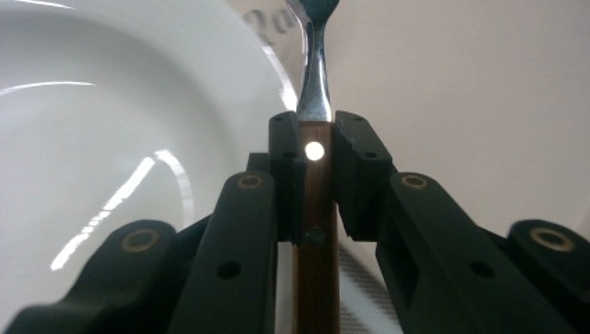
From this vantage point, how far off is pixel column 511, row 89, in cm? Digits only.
18.2
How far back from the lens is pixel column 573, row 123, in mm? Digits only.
188
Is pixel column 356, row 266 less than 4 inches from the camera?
No
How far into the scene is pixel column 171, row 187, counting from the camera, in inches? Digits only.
5.2
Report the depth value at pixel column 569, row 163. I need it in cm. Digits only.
18.3
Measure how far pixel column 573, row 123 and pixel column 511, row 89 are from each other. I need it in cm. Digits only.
4.8
